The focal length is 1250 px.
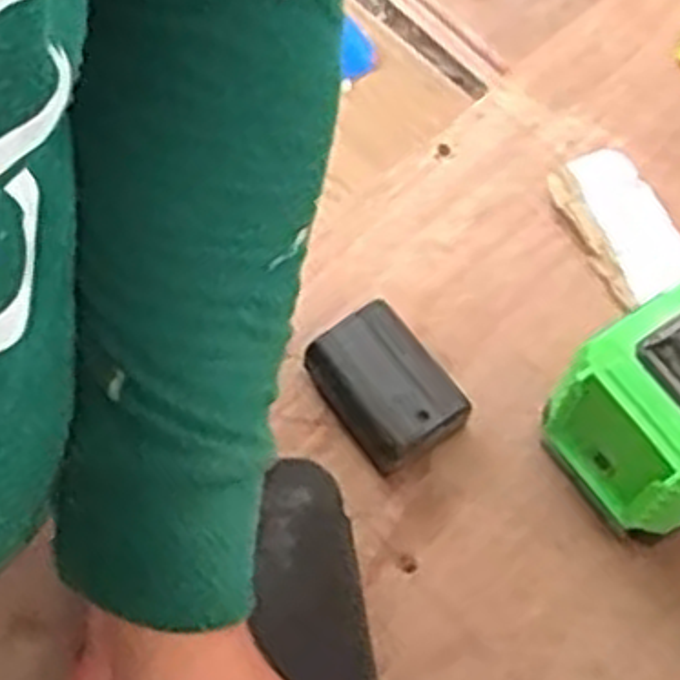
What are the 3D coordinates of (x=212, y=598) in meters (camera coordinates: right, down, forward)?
(-0.041, 0.083, 0.406)

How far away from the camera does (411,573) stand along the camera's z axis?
58.7 centimetres

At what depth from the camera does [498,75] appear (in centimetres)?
159.0

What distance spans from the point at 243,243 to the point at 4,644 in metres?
0.267

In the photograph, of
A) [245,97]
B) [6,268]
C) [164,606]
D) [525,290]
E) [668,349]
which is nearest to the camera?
[6,268]

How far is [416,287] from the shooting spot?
64.4 centimetres

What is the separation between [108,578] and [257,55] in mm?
179

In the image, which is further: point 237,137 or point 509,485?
point 509,485

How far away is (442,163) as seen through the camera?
0.681 m

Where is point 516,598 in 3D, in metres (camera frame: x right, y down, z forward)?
(0.080, 0.117, 0.585)

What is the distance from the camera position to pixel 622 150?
68.7 cm

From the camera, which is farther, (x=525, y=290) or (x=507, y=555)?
(x=525, y=290)

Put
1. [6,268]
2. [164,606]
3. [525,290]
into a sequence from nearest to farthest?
[6,268], [164,606], [525,290]

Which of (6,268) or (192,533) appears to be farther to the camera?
(192,533)

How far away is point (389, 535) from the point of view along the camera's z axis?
1.950 ft

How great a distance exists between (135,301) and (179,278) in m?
0.016

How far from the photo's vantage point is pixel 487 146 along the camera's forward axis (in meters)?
0.686

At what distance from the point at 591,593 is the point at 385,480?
0.347 feet

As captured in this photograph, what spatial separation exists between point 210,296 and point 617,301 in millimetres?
319

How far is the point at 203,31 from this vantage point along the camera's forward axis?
13.97 inches

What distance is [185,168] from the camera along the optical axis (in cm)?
37.0

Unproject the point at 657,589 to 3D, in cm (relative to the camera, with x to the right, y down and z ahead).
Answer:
(14.4, 11.3, 59.0)

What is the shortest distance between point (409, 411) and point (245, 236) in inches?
8.93
